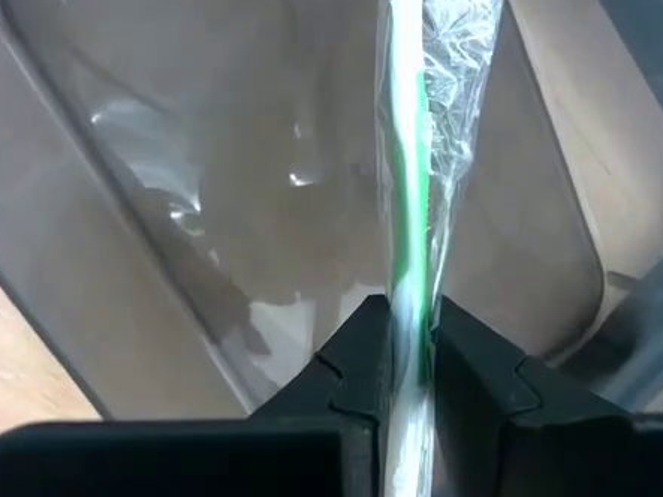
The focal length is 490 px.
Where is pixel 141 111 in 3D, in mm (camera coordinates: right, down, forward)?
(-47, -34, 125)

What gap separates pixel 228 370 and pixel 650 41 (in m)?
0.16

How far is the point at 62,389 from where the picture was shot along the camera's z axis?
136mm

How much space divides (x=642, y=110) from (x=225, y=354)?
0.15 m

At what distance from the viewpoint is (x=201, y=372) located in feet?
0.46

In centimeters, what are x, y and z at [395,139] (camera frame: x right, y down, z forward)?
(1.3, -2.2, 9.8)

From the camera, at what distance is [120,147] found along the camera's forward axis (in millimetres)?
126

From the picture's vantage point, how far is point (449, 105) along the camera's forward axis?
10.4 cm

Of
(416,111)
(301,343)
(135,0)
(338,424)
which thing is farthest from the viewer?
(301,343)

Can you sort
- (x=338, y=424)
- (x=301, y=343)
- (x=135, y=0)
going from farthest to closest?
(x=301, y=343) → (x=135, y=0) → (x=338, y=424)

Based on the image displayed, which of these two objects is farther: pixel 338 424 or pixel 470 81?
pixel 470 81

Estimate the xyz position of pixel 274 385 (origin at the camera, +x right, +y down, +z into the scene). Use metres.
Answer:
(-0.016, 0.040, 0.147)

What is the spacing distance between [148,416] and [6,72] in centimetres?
9.4

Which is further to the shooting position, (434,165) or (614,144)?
(614,144)

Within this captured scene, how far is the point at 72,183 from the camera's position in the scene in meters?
0.13

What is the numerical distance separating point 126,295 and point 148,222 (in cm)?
2.1

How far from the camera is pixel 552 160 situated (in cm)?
14.6

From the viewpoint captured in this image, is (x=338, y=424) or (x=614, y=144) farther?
(x=614, y=144)

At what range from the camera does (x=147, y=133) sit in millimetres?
126

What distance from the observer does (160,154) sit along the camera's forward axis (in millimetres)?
128

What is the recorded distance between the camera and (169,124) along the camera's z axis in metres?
0.13

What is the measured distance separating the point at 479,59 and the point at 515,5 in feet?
0.15

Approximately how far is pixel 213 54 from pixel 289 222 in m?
0.05
